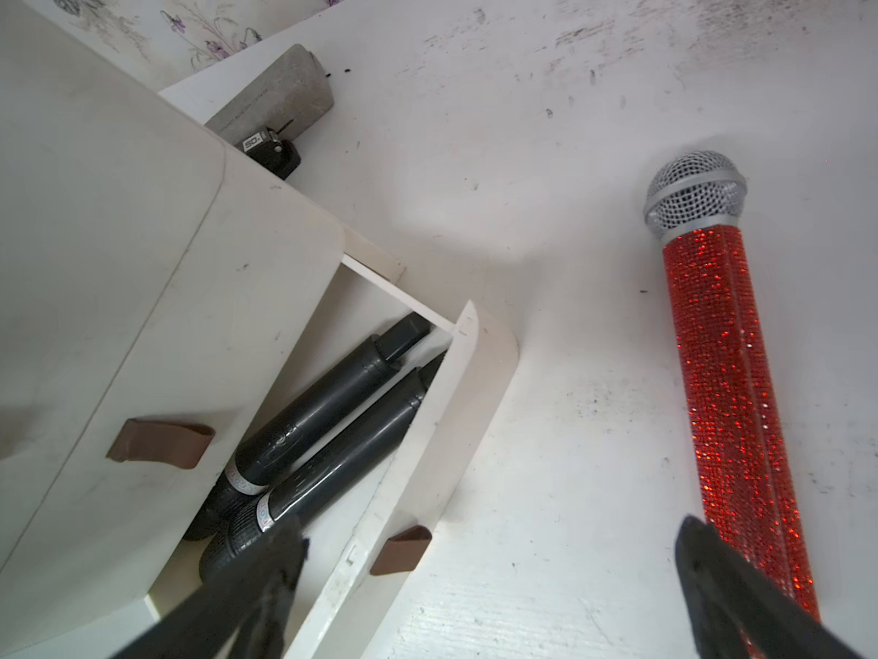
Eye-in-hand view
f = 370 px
- How far off is the grey block at pixel <278, 98> from the fingertips in each gripper direction in millimetres? Roughly is fine.
- 207 millimetres to the left, then 115 millimetres up, then 357 millimetres forward
- how much further forward from the gripper tips to the red glitter microphone at pixel <733, 400>
[millimetres] Roughly is fine.
- 83 millimetres
- Determine the left-right offset of the red glitter microphone at pixel <733, 400> from the fingertips. [millimetres] Roughly is fine.
- 119 millimetres to the right
